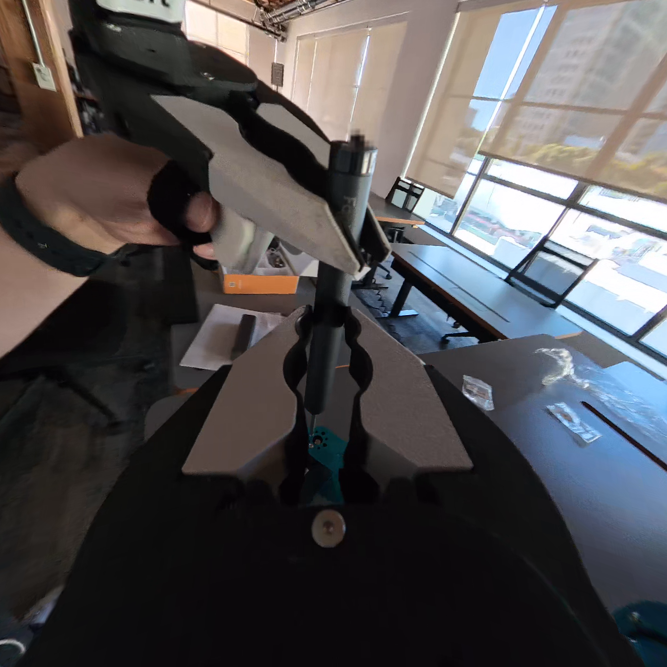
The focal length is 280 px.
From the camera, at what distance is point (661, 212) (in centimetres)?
242.2

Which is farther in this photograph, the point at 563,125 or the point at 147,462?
the point at 563,125

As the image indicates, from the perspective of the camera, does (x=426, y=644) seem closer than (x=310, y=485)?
Yes

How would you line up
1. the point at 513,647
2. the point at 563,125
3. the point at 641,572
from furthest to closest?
1. the point at 563,125
2. the point at 641,572
3. the point at 513,647

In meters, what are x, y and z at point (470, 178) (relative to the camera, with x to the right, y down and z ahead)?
(1.886, -2.134, 3.841)

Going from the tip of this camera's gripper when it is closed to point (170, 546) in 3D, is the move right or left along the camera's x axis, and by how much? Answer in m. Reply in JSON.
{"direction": "left", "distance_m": 0.026}

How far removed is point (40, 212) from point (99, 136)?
56mm

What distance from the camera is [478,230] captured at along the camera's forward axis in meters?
3.87

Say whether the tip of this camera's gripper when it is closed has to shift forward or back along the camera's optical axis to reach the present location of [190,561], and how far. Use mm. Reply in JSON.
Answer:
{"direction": "back", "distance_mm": 107}

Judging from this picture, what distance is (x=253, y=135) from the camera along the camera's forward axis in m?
0.13

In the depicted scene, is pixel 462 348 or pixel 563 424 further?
pixel 462 348

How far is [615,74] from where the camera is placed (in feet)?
8.35

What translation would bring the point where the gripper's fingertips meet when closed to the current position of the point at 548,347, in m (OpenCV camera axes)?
(0.436, 0.041, 0.413)

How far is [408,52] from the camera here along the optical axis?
164.31 inches

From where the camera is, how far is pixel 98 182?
0.460ft

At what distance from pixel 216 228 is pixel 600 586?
40.4cm

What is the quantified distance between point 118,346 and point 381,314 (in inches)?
77.70

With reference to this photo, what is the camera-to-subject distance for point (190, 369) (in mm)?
754

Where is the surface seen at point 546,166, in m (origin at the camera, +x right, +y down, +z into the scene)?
(2.341, -1.832, 3.078)

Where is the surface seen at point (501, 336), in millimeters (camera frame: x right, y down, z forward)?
(855, 13, 1421)

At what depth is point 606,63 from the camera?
8.464 feet

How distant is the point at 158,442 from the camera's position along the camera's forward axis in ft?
0.23

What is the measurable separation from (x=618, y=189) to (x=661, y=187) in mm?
273

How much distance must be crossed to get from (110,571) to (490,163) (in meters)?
4.67

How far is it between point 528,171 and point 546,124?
1.426ft

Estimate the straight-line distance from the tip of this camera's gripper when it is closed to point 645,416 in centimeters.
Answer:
60.3

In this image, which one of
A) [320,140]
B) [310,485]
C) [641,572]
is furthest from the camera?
[641,572]
